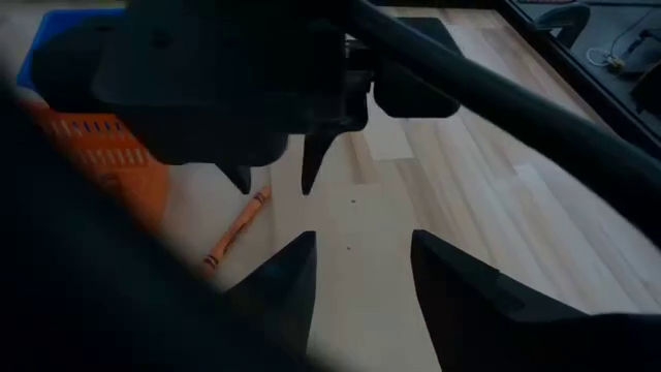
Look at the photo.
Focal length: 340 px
Taking pixel (245, 305) as the reference, how far behind it is pixel (293, 174) in depth (mm)?
228
What distance is pixel (217, 258) from the camera at (mm)?
232
How far does pixel (242, 297) sit from pixel (639, 83) (mm)?
2537
